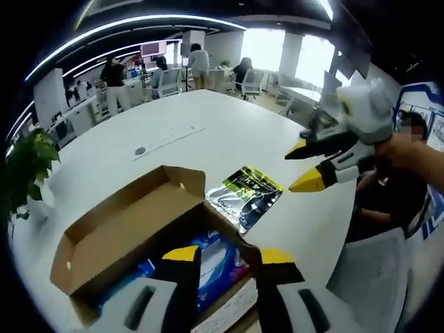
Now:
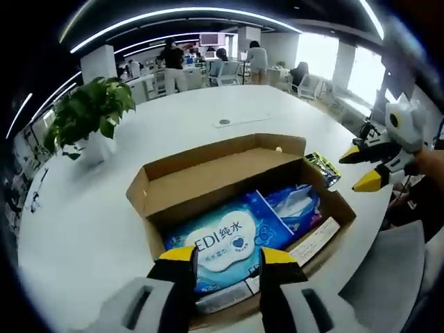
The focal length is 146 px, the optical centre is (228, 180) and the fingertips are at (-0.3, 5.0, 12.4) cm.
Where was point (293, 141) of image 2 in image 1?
[193, 176]
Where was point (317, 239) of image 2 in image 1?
[229, 313]
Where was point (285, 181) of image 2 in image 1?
[196, 228]
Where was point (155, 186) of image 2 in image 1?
[79, 252]
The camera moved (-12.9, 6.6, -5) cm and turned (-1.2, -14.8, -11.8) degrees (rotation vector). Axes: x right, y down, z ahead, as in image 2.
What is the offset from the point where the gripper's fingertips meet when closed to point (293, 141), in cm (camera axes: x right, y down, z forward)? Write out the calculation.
In image 1: (193, 176)
Lens distortion: too large to triangulate
Depth by eye ≈ 27.7 cm
Right of the camera ≈ 13.4 cm
Down from the camera ≈ -8.3 cm
Offset = (right, down, depth) - fingertips = (13.4, -8.3, 27.7) - (-0.3, 5.0, 12.4) = (13.7, -13.3, 15.3) cm
If I closed now, would that point be between the fingertips? no
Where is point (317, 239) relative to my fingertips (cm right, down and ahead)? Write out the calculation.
In image 1: (229, 313)
Lens distortion: too large to triangulate
Depth by eye ≈ 17.3 cm
Right of the camera ≈ 13.0 cm
Down from the camera ≈ 8.6 cm
Offset = (right, down, depth) - fingertips = (13.0, 8.6, 17.3) - (-0.3, 5.0, 12.4) = (13.3, 3.6, 4.9) cm
If I closed now, would that point be between the fingertips? no
